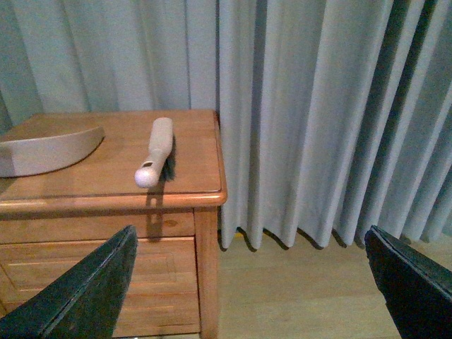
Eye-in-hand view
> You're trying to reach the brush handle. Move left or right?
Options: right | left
left
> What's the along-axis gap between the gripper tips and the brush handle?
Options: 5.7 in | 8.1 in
8.1 in
